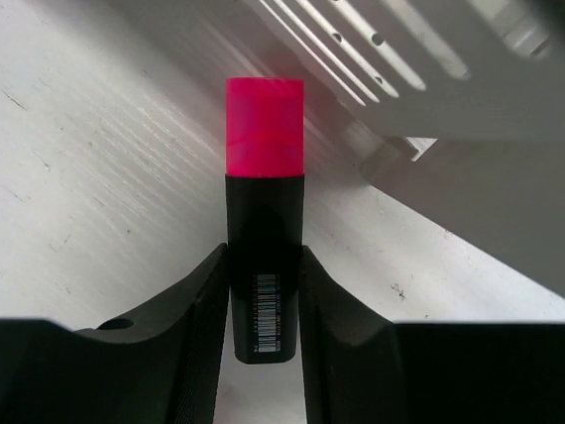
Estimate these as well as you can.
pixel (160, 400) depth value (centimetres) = 5.9
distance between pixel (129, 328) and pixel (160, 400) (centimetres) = 1.9
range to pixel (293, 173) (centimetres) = 12.9
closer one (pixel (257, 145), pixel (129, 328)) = pixel (129, 328)
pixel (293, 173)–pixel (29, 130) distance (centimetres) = 9.7
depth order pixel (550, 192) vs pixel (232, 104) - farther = pixel (550, 192)
